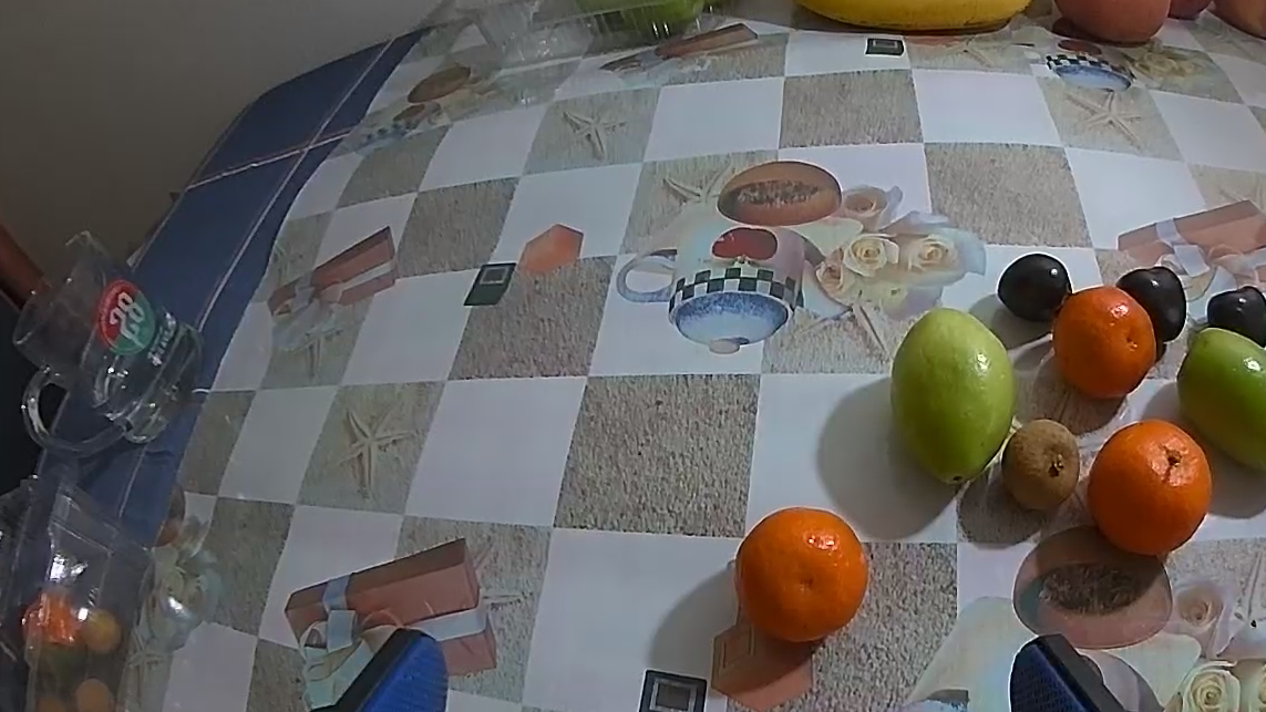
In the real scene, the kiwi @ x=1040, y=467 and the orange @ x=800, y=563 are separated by 7.5 cm, point to point.
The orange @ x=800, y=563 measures 3.5 cm across.
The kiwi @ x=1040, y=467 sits 17.8 cm from the camera.
